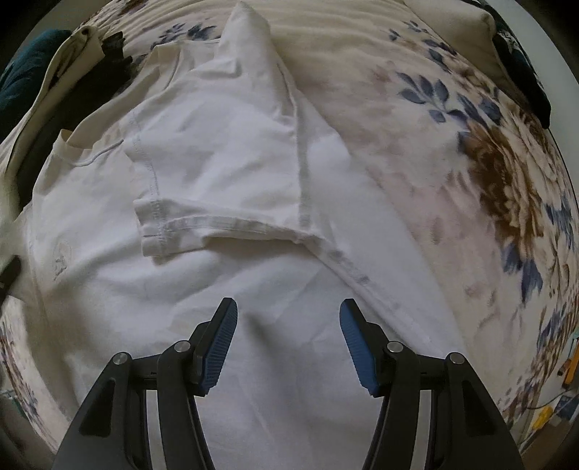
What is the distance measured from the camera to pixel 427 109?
0.27 meters

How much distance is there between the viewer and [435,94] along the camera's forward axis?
278 millimetres

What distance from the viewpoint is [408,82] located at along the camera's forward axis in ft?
0.92

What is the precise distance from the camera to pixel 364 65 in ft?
0.93

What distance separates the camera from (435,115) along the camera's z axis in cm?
27.2

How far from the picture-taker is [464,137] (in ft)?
0.84

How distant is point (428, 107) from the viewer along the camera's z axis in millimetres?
275

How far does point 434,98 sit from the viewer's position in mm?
279
